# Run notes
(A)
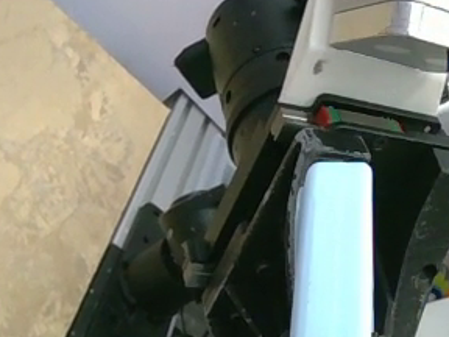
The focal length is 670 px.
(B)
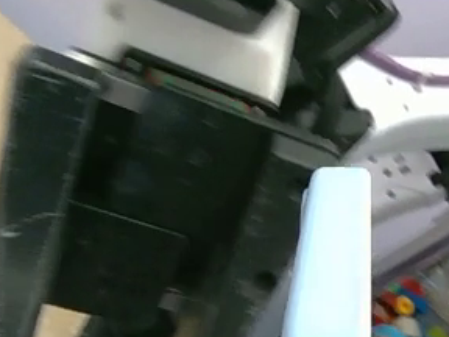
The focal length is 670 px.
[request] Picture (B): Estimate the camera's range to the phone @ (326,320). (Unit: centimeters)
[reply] 8.9cm
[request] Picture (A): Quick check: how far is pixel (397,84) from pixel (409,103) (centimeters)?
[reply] 0.9cm
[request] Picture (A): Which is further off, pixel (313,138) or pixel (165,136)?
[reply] pixel (165,136)
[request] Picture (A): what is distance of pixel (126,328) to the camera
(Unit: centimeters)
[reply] 60.8cm
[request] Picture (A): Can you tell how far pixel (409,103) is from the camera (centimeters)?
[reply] 22.3cm
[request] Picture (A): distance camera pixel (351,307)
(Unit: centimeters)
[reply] 9.3cm
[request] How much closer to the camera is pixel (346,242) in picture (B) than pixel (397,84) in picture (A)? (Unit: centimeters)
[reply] 11.8cm
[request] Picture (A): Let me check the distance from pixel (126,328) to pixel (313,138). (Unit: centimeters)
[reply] 44.6cm
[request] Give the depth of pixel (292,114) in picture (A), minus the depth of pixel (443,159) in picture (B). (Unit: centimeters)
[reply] -31.0cm
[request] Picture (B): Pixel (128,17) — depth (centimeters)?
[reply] 20.8cm
